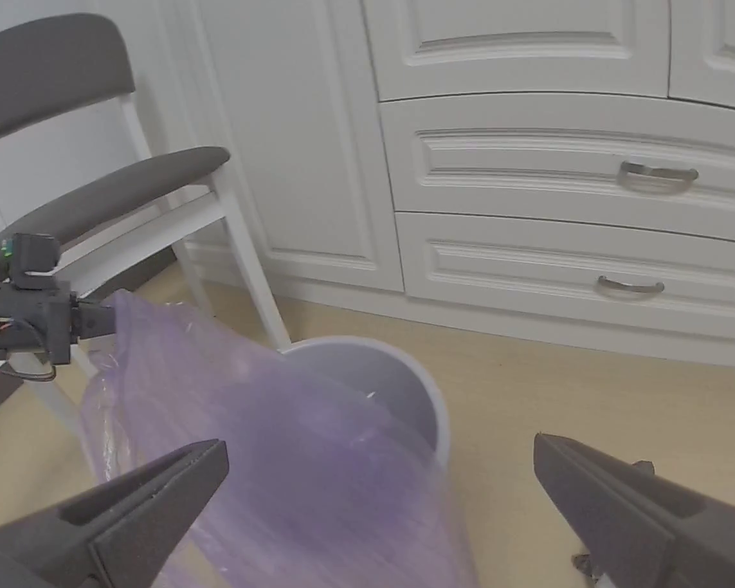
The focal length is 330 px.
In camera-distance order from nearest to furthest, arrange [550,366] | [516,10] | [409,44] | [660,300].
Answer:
[516,10] → [409,44] → [660,300] → [550,366]

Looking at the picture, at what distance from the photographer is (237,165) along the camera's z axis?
65.8 cm

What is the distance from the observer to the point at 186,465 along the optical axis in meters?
0.07

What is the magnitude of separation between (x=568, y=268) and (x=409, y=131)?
13.01 inches

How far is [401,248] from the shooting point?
605 mm

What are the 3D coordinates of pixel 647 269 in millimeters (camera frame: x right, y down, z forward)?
(430, -33, 416)

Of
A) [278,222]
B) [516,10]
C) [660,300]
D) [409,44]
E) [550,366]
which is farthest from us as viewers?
[278,222]

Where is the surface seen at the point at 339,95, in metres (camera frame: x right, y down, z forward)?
(-0.046, -0.313, 0.475)

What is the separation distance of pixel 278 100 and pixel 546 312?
0.61 metres

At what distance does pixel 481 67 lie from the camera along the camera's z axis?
1.203 ft

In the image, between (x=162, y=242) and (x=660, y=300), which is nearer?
(x=162, y=242)

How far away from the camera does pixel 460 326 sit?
667 mm

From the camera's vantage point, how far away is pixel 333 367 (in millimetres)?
374

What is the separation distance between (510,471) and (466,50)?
582mm

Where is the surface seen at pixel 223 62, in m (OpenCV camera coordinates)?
(-0.275, -0.432, 0.516)

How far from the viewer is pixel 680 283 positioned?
1.301 feet

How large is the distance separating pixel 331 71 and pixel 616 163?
1.432 ft

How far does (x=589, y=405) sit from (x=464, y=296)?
0.29 meters

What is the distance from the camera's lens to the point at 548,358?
0.57 meters

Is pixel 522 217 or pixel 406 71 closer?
pixel 406 71

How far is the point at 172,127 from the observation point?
67.6 centimetres

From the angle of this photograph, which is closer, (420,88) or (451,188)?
(420,88)

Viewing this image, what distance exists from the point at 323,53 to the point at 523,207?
38.9 cm
